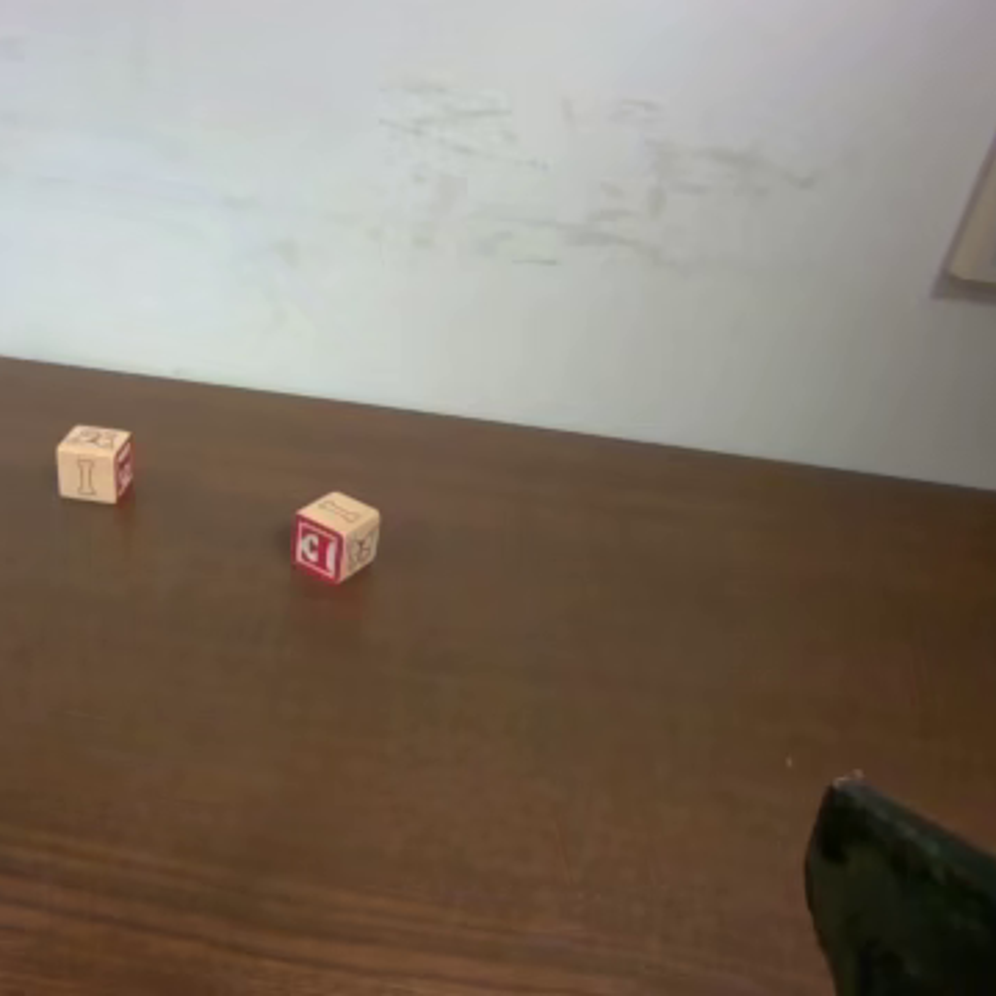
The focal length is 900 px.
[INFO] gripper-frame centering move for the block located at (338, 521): left by 1 inch, then down by 5 inches
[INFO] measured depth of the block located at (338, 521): 17 inches
